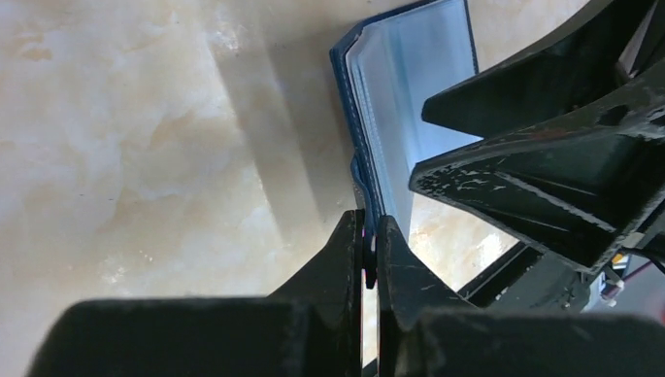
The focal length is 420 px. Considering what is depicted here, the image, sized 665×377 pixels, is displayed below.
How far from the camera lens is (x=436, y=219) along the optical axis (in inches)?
10.93

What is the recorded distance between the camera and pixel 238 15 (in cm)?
17.5

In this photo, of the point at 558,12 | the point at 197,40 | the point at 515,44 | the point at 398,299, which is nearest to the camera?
the point at 398,299

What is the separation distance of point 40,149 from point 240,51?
0.263 ft

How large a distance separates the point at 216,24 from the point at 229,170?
0.200ft

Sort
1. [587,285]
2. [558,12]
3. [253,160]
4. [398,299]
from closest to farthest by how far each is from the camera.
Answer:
[398,299]
[253,160]
[558,12]
[587,285]

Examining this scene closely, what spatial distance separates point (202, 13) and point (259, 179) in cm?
7.4

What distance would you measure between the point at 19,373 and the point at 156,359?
0.173 m

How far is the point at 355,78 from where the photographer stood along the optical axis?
155 millimetres

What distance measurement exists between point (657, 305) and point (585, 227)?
26.14 inches

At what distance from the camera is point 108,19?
0.151 m

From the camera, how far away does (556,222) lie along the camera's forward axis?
0.163 m

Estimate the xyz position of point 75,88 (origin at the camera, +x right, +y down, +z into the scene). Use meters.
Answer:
(-0.089, -0.035, 0.151)

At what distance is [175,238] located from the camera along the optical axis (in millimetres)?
183

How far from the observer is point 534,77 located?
18.4cm

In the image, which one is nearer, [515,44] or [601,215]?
[601,215]

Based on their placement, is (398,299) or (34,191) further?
(34,191)

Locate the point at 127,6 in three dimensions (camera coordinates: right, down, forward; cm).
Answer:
(-7.3, -6.5, 15.3)

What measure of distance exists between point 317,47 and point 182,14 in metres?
0.062

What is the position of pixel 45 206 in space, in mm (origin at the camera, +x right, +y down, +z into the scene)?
(-100, 6, 154)

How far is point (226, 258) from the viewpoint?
7.79 inches

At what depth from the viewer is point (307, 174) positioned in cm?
21.2

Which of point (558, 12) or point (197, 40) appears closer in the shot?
point (197, 40)
